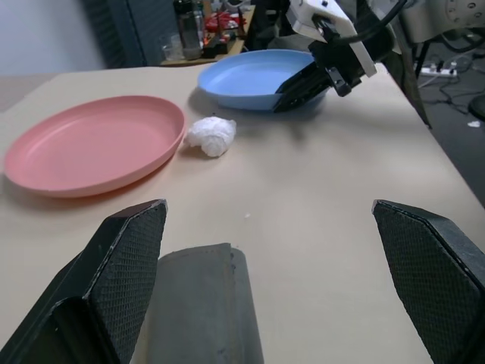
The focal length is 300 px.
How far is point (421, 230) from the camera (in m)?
0.075
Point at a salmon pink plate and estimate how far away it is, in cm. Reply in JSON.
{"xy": [111, 153], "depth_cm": 33.1}
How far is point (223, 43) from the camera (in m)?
1.062
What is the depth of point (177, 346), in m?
0.146
